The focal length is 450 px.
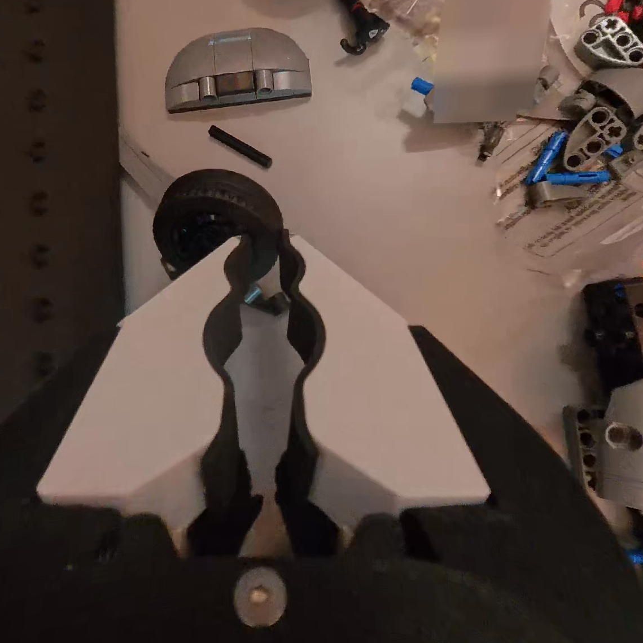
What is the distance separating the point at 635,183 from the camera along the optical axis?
197 millimetres

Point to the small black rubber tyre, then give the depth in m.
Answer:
[217,218], 0.138 m

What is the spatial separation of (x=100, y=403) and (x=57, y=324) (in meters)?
0.116

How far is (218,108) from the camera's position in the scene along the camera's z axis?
0.192m

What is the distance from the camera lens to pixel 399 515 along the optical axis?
2.63 inches

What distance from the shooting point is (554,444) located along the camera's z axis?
197 mm

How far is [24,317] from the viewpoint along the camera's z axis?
167mm

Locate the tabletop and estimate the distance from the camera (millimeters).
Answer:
(369, 221), 195 millimeters

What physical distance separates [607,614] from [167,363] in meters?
0.070

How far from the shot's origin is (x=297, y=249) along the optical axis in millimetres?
120

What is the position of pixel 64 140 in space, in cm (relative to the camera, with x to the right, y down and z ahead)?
(-10.5, -7.4, 16.8)

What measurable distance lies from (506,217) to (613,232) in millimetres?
42

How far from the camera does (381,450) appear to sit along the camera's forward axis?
0.240 feet

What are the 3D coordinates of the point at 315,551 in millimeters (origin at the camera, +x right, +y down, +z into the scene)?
(-4, 91, 193)

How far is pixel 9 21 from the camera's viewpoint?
166 millimetres
